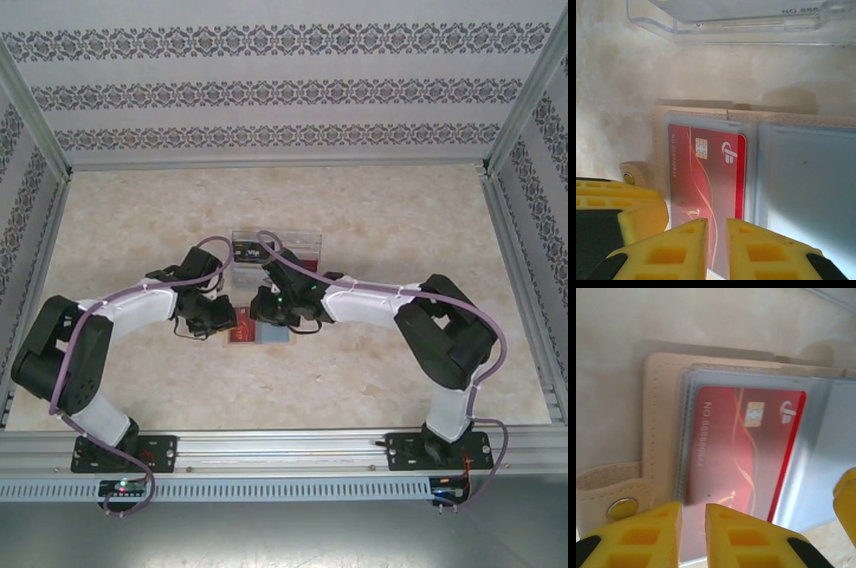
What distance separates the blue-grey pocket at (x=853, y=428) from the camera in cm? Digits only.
13.1

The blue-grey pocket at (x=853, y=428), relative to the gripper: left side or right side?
right

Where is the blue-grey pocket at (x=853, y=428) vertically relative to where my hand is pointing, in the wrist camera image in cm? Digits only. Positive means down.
-1.5

